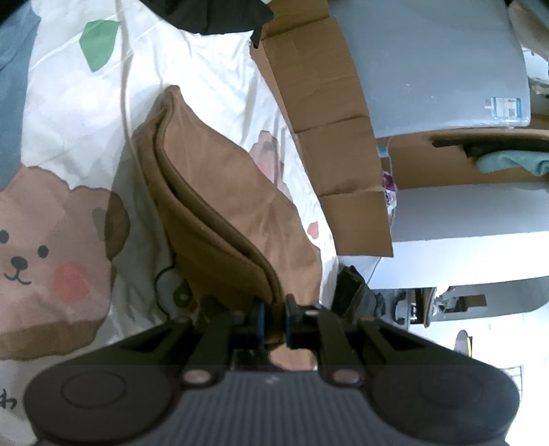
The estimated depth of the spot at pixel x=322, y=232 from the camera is 72 cm.
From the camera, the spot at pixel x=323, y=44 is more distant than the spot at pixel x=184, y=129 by 25 cm.
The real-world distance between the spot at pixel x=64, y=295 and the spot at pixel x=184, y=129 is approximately 22 cm.
